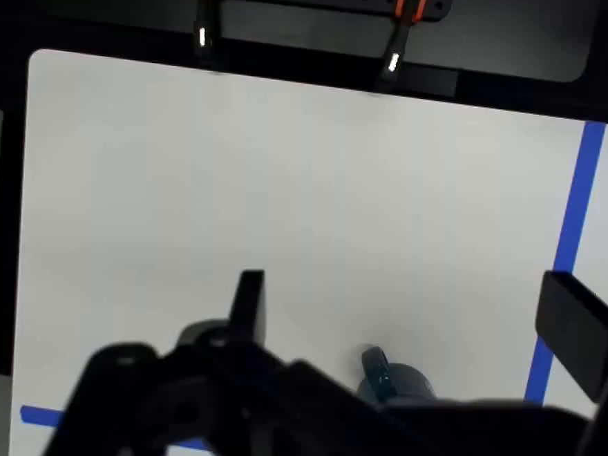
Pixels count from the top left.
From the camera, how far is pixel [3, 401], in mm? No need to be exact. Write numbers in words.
One thousand three hundred seventy-nine millimetres
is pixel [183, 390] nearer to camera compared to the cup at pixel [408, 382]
Yes
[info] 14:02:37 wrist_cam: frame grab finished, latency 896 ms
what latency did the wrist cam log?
896 ms
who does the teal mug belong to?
can't tell from the photo
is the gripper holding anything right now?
it doesn't look like it's holding anything, though its dark parts hide some of the view.
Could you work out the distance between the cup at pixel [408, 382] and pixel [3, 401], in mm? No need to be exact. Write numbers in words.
One thousand two hundred eighty-three millimetres
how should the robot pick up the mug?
grip it gently by the handle and keep it upright
